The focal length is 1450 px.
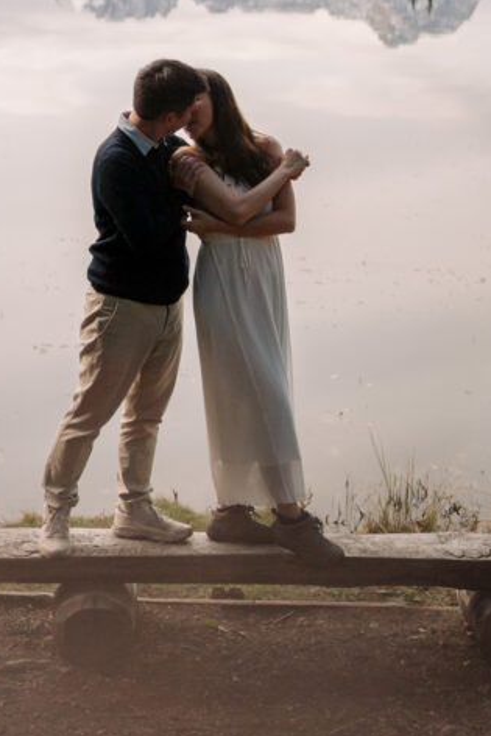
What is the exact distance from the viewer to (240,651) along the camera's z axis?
681 centimetres

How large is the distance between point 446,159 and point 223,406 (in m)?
13.6

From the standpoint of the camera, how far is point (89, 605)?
6.47 m

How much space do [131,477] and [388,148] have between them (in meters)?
14.1

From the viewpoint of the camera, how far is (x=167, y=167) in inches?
237

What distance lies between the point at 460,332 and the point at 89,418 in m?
7.19

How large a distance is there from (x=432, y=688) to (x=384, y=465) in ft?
12.2

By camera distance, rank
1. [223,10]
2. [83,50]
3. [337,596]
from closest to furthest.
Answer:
[337,596] → [83,50] → [223,10]

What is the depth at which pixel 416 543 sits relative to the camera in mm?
6755

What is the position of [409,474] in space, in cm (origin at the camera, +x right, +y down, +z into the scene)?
(110, 72, 998)

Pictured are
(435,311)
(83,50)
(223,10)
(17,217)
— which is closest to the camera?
(435,311)

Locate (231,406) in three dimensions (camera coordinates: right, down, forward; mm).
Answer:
(-62, 165, 6363)

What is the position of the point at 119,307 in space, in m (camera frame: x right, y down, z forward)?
(-0.53, -0.25, 6.05)

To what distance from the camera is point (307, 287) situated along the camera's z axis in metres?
14.1

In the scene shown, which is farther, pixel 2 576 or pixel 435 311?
pixel 435 311

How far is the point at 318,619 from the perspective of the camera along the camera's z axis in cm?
716

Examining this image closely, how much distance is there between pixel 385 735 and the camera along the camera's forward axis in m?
6.08

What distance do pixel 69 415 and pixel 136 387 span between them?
316 mm

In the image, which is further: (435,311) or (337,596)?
(435,311)

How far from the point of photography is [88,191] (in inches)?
702

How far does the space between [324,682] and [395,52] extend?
2337 cm

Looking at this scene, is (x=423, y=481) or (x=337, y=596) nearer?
(x=337, y=596)

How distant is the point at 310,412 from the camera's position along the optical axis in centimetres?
1127
